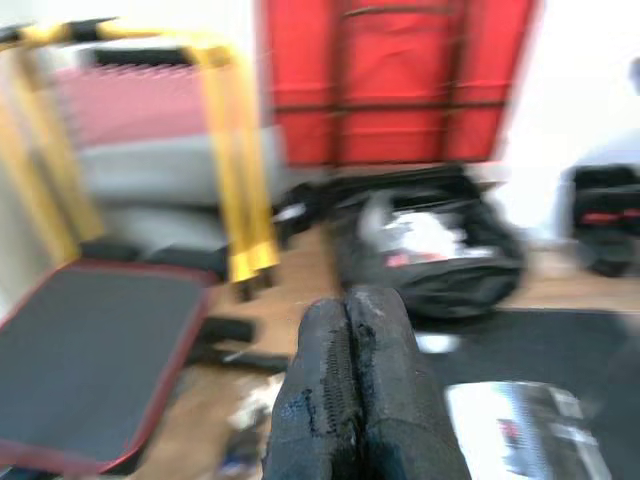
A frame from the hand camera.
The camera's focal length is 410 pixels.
Query: Along the viewing direction, how far away is pixel (218, 55), in mm? Digits only.
Result: 955
Query: Along the viewing direction, how far away is pixel (400, 378), in mm? Digits only.
Result: 65
Query: Along the viewing direction, how far away is pixel (391, 233), in mm? Digits only.
Result: 1101
